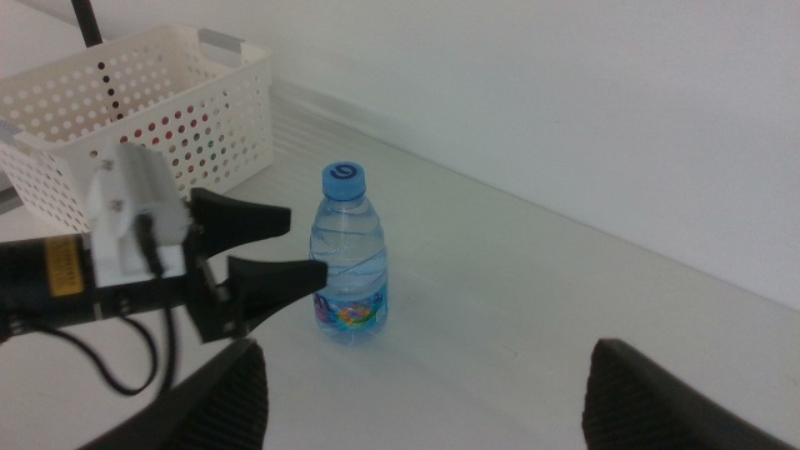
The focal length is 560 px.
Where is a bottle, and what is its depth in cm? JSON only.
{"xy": [351, 304], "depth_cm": 44.9}
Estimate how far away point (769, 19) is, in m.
0.442
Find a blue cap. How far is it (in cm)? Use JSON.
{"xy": [343, 174], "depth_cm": 40.7}
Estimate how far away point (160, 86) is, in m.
0.736
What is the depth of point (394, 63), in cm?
70.7
